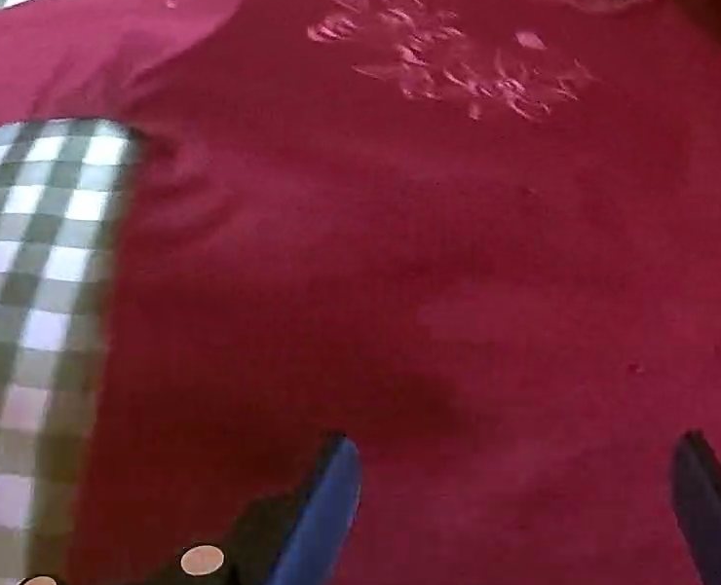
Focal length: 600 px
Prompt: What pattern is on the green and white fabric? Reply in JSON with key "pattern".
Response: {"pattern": "checkered"}

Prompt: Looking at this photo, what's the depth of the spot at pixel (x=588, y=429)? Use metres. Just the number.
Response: 0.165

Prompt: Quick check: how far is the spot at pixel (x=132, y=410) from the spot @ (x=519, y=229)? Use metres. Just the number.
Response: 0.142

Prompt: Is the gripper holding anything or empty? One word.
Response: Empty

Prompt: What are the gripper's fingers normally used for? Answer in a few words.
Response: Grasping and holding things

